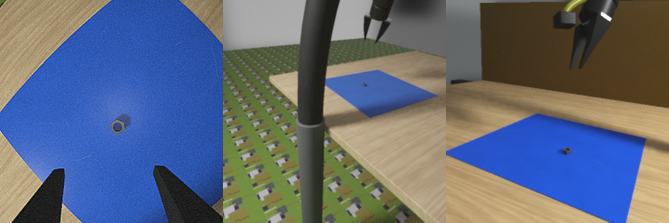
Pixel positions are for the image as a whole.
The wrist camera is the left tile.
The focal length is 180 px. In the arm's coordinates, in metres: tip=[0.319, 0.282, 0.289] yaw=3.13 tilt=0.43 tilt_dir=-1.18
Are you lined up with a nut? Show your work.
Nut: at (115, 130)
Going straight down, the gripper lands at: (117, 126)
Gap right in the picture ≈ -0.003 m
Gap up in the picture ≈ -0.005 m
Picture right, in the arm's axes = (cos(yaw), sin(yaw)) = (cos(3.13), sin(3.13)) = (-1.000, 0.012)
Picture up, in the arm's axes = (-sin(yaw), cos(yaw)) = (-0.012, -1.000)
Move = gap right × picture right + gap up × picture up = -0.003 × (-1.000, 0.012) + (-0.005) × (-0.012, -1.000) = (0.003, 0.005) m
Target = tip + move = (0.319, 0.282) + (0.003, 0.005) = (0.322, 0.287) m
Length of the move = √(0.003² + 0.005²) = 0.006 m
Lined up (within 0.02 m)? 0.006 < 0.02, so yes
